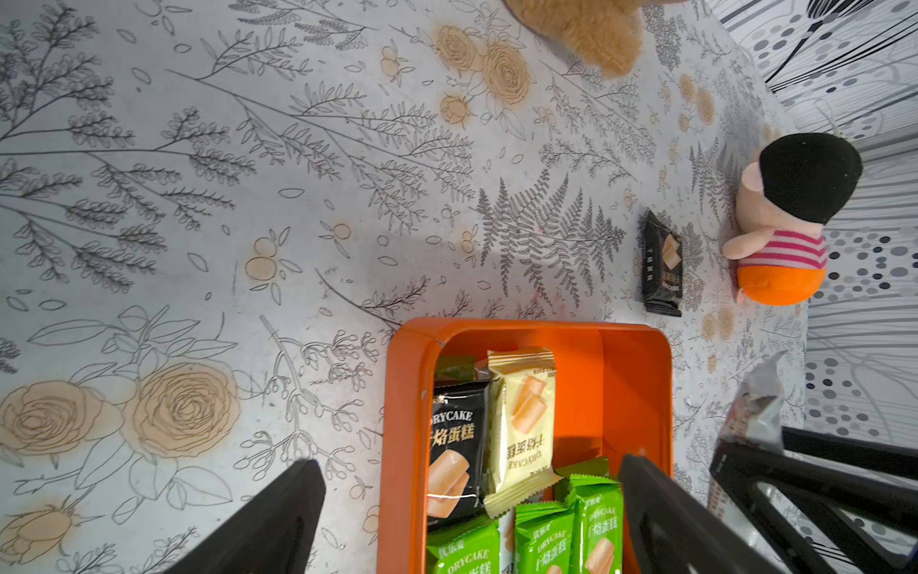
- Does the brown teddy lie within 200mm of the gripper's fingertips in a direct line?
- No.
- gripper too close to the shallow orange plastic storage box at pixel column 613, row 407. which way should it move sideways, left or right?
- Left.
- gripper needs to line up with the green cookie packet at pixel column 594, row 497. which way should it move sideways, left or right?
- Right.
